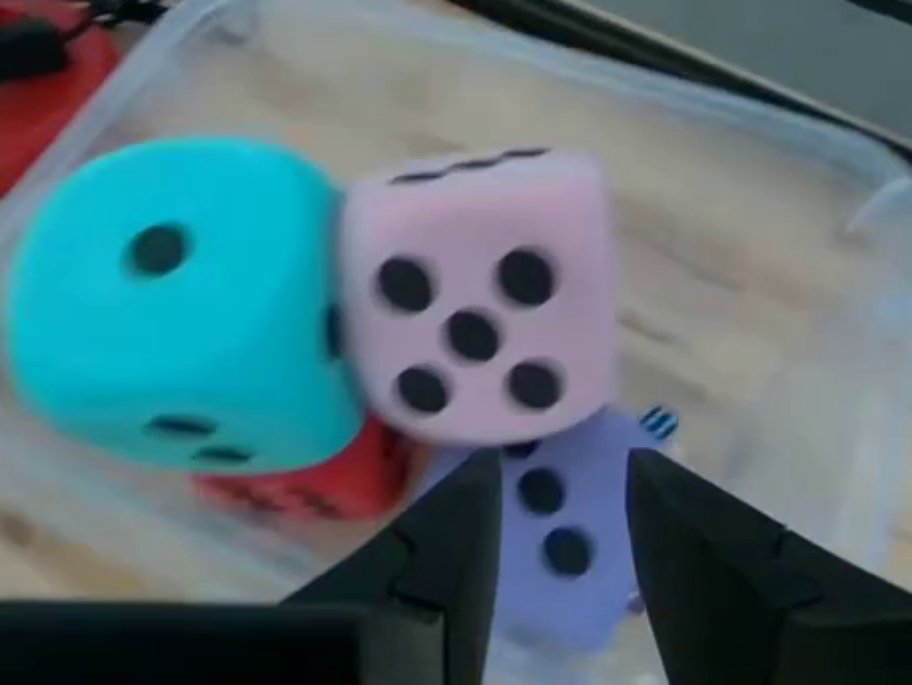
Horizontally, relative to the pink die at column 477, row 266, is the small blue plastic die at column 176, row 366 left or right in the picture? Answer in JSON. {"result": "left"}
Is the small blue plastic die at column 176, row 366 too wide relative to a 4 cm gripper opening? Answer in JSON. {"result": true}
